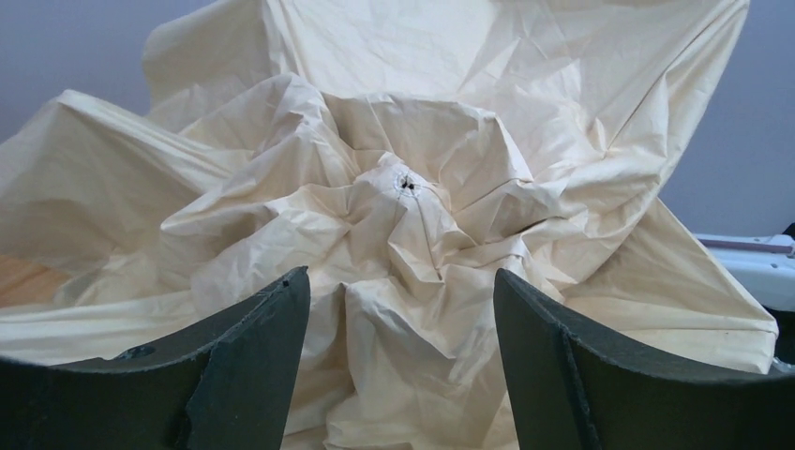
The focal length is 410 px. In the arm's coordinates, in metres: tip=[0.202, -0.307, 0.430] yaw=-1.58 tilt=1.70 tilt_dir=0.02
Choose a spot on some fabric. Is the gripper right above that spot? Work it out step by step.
Fabric: at (410, 145)
Going straight down, the gripper lands at: (375, 334)
Offset right in the image ~ 0.002 m
Offset up in the image ~ 0.081 m
Image right, in the arm's axes = (cos(yaw), sin(yaw)) = (cos(-1.58), sin(-1.58)) = (-0.009, -1.000)
Image up, in the arm's axes = (-sin(yaw), cos(yaw)) = (1.000, -0.009)
Move = offset right * image right + offset up * image up = 0.002 * (-0.009, -1.000) + 0.081 * (1.000, -0.009) = (0.081, -0.003) m
Goal = tip + move = (0.202, -0.307) + (0.081, -0.003) = (0.283, -0.310) m
Distance to move = sqrt(0.081**2 + (-0.003)**2) = 0.081 m
Lined up (within 0.02 m)? 0.081 >= 0.02, so no
